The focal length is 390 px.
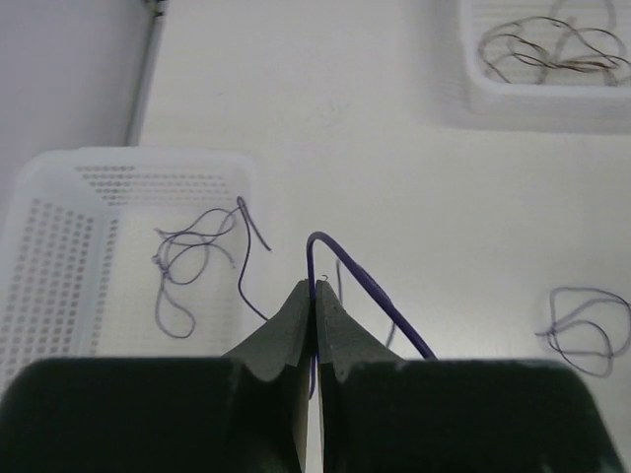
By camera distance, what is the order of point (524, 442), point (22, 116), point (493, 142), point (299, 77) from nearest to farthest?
point (524, 442) → point (22, 116) → point (493, 142) → point (299, 77)

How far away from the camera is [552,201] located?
469mm

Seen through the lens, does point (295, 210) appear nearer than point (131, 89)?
Yes

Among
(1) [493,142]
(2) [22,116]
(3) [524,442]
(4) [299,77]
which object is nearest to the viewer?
(3) [524,442]

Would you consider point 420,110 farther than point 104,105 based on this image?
No

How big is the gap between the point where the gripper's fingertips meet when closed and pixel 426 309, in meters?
0.340

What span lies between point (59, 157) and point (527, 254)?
0.544 metres

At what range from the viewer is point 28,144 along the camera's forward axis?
0.435m

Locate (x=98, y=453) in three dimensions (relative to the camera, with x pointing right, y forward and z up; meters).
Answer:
(-0.015, 0.029, -0.015)

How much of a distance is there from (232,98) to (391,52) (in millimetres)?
236

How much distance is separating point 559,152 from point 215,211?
44.9 centimetres

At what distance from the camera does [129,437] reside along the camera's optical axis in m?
0.030

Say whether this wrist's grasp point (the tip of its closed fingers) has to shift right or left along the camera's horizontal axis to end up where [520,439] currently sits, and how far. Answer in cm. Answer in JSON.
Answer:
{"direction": "right", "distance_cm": 1.8}

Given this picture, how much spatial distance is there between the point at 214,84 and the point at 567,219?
50.3 centimetres

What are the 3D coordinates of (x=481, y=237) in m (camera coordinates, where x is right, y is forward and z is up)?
(0.216, 0.466, 0.012)

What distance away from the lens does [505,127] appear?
1.621 feet

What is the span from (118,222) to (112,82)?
0.224m

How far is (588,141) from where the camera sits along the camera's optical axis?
484 mm

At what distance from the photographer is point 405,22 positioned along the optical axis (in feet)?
1.804

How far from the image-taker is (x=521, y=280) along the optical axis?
450 millimetres

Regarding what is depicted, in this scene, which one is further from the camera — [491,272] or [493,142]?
[493,142]

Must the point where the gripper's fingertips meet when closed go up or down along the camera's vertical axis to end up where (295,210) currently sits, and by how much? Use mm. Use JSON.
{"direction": "up", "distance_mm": 65}

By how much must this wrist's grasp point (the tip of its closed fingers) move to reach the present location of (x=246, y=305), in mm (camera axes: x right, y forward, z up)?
(-68, 318, -53)

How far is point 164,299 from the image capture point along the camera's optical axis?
477mm

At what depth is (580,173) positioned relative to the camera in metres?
0.474

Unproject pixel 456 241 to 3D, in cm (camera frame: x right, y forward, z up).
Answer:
(18.6, 46.8, 0.7)

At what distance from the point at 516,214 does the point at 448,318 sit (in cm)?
15.8
